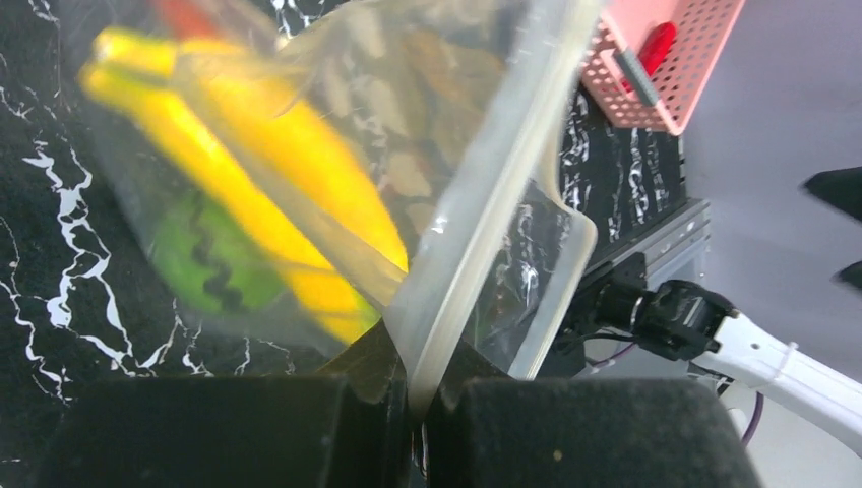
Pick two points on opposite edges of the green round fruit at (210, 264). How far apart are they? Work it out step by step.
Actual size ≈ 9.4 cm
Opposite edges: (166, 212), (250, 310)
Apparent size = √((250 - 166)² + (310 - 212)²) = 129 px
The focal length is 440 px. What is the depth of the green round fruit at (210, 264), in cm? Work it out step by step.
Distance = focal length × actual size / apparent size = 440 × 9.4 / 129 = 32.1 cm
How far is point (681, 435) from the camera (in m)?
0.03
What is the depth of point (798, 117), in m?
0.57
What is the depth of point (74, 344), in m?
0.29
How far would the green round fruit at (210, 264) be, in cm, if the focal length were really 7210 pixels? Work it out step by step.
Distance = focal length × actual size / apparent size = 7210 × 9.4 / 129 = 525.4 cm
